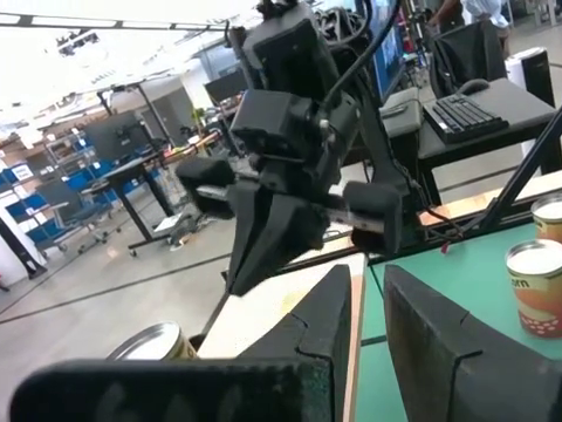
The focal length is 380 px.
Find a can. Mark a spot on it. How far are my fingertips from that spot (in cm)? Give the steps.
Where the fingertips would meet: pixel (367, 280), depth ≈ 11.0 cm
Can: pixel (537, 265), depth ≈ 42.5 cm
Ahead = object depth − fingertip depth = 42.5 − 11.0 = 31.5 cm
Right of the fingertips ≈ 22.1 cm
Down from the fingertips ≈ 3.8 cm
Distance = √(ahead² + right² + down²) = √(31.5² + 22.1² + 3.8²) = 38.7 cm
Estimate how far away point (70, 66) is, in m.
4.73
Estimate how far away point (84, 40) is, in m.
4.67
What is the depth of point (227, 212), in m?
0.34
